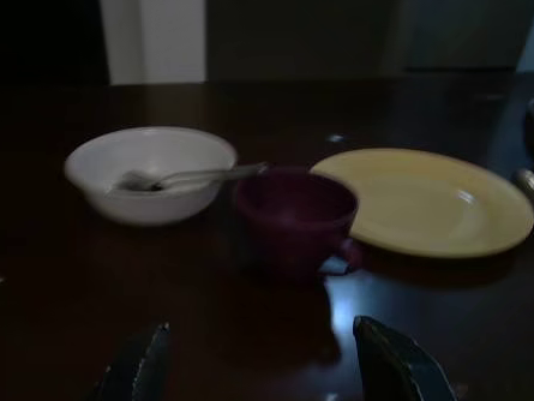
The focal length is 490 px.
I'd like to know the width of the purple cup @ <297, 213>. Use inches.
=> 3.0
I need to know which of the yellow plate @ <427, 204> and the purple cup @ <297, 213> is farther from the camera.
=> yellow plate
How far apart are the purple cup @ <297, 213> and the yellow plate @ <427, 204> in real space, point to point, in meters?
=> 0.154
